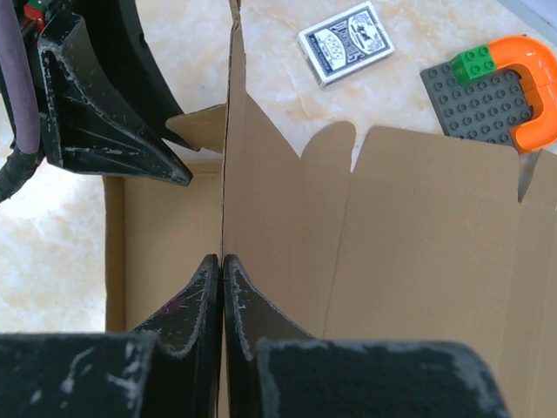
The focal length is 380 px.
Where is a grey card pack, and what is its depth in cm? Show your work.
Position in the image: (346, 43)
Edges: (307, 61), (382, 24)
Span in the image = sqrt((382 - 307)^2 + (61 - 24)^2) = 84 px
Actual span ≈ 9.5 cm
Distance from the camera = focal length * actual span / span in the image = 380 * 9.5 / 84 = 43.0 cm
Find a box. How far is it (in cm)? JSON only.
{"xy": [394, 250], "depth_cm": 41.3}
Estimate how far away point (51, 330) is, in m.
0.41
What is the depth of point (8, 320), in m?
0.41
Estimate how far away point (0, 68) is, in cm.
15.9
